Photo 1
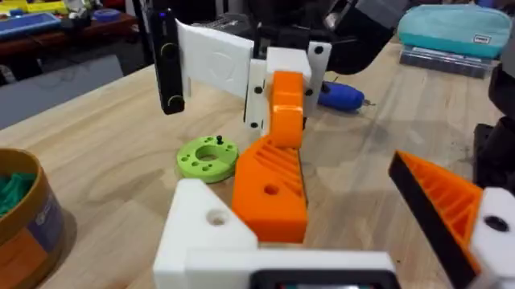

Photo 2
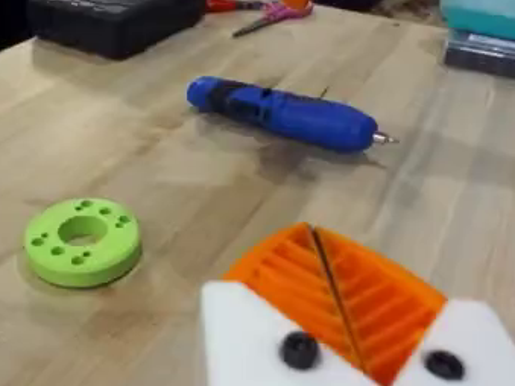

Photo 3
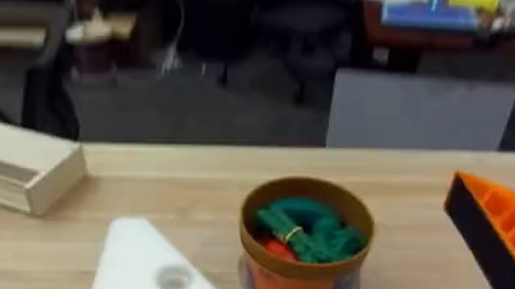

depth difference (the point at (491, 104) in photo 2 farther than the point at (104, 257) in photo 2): 326 millimeters.
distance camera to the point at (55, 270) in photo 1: 303 millimeters.
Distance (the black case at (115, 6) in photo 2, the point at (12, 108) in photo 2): 213 millimeters.
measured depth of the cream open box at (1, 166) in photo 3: 615 millimeters.
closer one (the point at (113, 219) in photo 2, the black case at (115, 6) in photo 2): The point at (113, 219) in photo 2.
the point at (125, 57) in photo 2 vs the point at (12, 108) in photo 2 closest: The point at (12, 108) in photo 2.
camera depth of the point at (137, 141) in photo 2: 563 millimeters.
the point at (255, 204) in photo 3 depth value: 517 millimeters.
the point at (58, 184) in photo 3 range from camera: 624 millimeters.
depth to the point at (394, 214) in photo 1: 364 millimeters.
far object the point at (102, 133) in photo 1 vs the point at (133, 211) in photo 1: The point at (102, 133) in photo 1.
